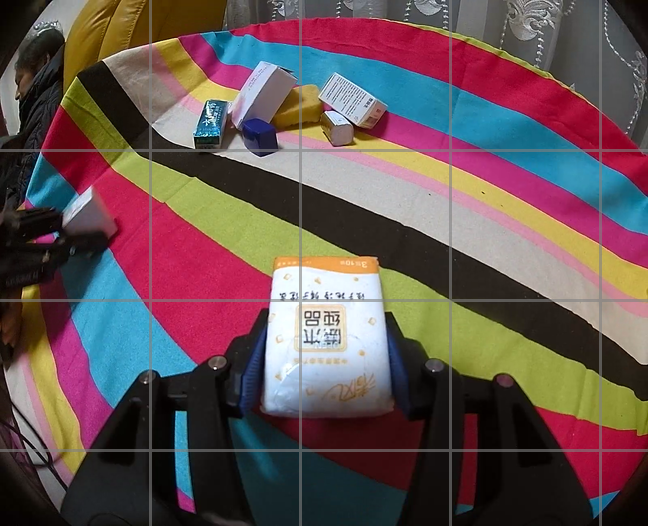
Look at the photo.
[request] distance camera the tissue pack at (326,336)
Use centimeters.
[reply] 9.1
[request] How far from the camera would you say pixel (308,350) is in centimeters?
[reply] 8.8
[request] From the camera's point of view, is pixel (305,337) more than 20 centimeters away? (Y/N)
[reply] N.
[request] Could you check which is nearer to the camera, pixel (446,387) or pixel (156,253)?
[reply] pixel (446,387)
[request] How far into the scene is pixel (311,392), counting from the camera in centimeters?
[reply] 8.0
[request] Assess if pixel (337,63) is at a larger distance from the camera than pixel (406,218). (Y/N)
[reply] Y.
